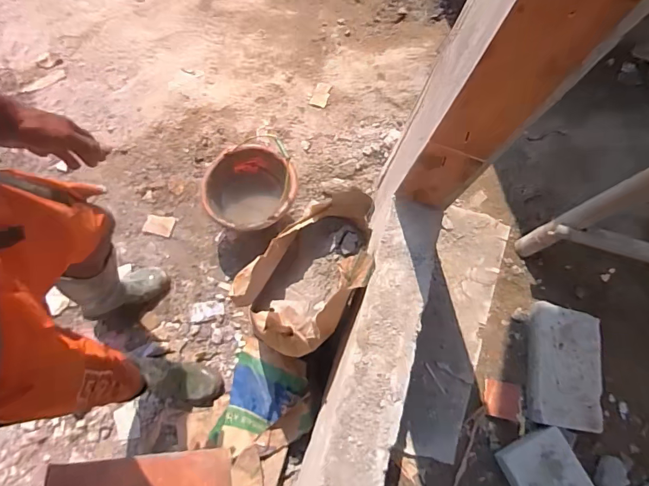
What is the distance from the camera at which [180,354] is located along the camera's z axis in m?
1.24

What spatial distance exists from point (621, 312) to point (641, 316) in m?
0.07

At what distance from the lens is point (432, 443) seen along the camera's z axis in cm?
118.2

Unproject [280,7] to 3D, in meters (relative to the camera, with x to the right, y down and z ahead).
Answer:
(-0.181, -0.964, 1.643)

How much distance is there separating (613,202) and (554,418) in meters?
0.62

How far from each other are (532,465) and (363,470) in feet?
2.00

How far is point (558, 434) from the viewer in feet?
3.72

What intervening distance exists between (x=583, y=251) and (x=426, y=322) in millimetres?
553

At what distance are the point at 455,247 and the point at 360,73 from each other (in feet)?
2.45

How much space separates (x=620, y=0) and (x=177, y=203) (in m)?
1.26

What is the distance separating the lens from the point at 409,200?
36.29 inches

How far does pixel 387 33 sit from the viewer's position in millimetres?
1590

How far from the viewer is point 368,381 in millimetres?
834

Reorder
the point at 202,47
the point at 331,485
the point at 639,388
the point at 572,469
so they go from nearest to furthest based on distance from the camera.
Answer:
the point at 331,485, the point at 572,469, the point at 639,388, the point at 202,47

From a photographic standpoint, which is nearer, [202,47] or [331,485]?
[331,485]

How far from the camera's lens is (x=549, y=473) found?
3.574ft

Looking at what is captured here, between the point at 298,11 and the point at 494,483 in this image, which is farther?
the point at 298,11

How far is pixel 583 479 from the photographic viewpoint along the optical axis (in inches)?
43.62

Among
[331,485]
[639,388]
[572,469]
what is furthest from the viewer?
[639,388]

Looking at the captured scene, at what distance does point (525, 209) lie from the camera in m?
1.43

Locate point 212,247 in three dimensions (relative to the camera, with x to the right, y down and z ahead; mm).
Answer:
(-376, 14, 1347)

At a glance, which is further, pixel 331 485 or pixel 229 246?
pixel 229 246

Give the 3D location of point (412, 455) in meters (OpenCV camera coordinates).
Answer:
(0.257, 0.621, 1.173)
